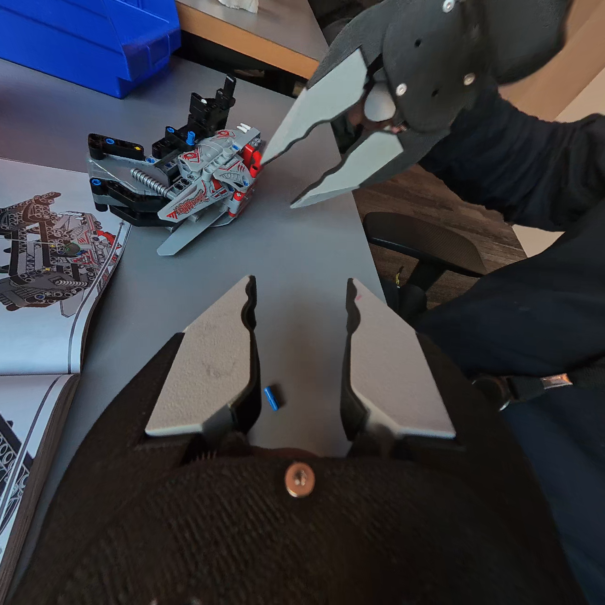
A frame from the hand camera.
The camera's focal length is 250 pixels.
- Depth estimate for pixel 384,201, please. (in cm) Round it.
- roughly 190 cm
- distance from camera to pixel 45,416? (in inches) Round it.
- roughly 5 in
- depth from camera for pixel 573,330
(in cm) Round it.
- roughly 19 cm
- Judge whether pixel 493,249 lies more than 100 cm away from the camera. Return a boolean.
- true
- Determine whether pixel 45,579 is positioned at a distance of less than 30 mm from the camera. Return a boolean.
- false
